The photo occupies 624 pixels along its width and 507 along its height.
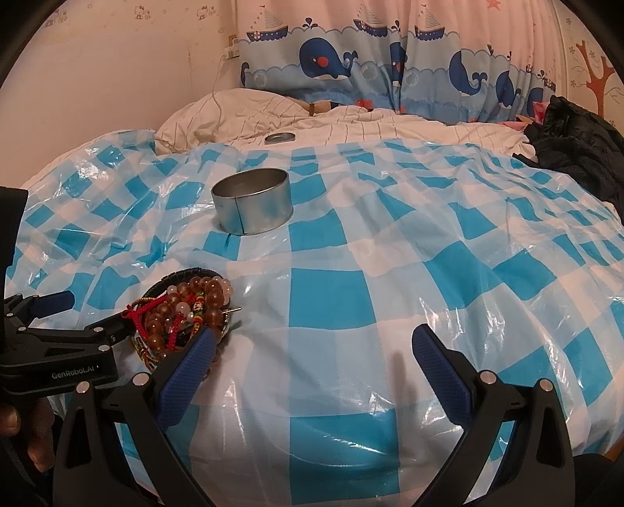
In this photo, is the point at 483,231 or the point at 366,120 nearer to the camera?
the point at 483,231

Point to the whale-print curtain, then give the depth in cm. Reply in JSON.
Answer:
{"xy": [390, 74], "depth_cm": 80.9}

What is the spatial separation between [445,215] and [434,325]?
15.7 centimetres

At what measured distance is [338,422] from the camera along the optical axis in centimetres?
10.5

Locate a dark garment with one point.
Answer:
[577,152]

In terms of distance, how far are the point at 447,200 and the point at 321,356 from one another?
25.5 cm

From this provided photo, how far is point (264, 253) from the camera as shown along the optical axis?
244 mm

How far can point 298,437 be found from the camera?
99 millimetres

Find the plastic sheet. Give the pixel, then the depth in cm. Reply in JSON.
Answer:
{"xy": [428, 252], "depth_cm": 19.6}

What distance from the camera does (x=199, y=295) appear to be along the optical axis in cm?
15.0

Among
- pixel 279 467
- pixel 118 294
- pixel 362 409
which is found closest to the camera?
pixel 279 467

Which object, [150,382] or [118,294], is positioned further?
[118,294]

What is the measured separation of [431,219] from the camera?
0.21m

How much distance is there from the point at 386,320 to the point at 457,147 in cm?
53.5

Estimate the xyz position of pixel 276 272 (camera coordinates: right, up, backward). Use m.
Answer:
(-0.029, -0.008, -0.189)

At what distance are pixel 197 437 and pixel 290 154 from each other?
0.58 metres

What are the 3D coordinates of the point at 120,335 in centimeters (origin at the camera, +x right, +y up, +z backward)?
(-13.6, -5.2, -12.3)

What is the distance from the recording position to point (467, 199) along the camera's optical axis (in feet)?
0.91

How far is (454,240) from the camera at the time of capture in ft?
0.60

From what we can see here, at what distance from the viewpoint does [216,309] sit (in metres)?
0.14
